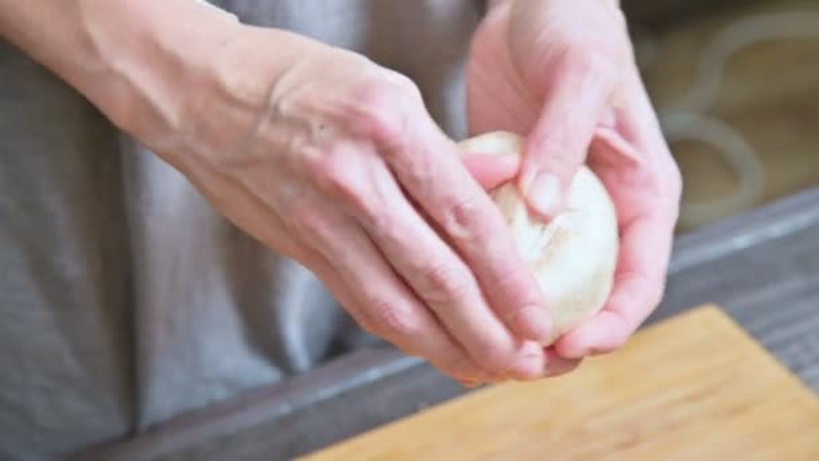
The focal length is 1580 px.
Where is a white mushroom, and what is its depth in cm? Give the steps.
Location: (562, 240)
Edge pixels: (505, 132), (597, 310)
Size in pixels = sqrt((597 - 505)^2 + (310 - 132)^2) = 200 px
Actual size ≈ 7.5 cm
Distance from the camera = focal length * actual size / size in pixels = 1580 * 7.5 / 200 = 59.2 cm
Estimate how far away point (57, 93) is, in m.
0.638
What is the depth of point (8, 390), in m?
0.701
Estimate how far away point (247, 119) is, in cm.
53.0
